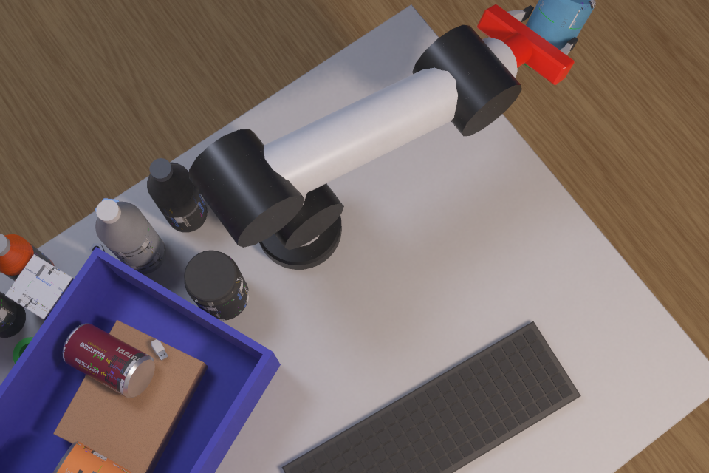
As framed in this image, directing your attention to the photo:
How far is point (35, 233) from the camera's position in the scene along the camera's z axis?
2.267m

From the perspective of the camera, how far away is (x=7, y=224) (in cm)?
227.5

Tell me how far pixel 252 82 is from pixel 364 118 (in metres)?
1.258

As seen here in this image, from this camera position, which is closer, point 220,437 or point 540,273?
point 220,437

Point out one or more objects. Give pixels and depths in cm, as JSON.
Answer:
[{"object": "USB stick", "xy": [159, 349], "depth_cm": 134.5}, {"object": "box", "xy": [138, 417], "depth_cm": 132.9}]

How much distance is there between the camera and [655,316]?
1.410 meters

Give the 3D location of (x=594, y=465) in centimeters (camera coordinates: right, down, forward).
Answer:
(35.0, 33.5, 134.8)

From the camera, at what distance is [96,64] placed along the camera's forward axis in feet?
7.861

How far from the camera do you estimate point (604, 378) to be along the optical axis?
54.52 inches

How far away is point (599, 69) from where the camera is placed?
237.7cm

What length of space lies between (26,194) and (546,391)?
58.31 inches

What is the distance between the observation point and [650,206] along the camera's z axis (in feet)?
7.448

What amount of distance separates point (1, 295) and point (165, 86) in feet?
3.765

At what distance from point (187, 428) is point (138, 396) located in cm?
8.9

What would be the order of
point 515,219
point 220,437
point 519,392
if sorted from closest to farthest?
point 220,437 < point 519,392 < point 515,219

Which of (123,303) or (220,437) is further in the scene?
(123,303)

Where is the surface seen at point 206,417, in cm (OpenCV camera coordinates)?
(-22.0, 26.9, 137.1)

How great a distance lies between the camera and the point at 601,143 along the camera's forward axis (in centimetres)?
231.9
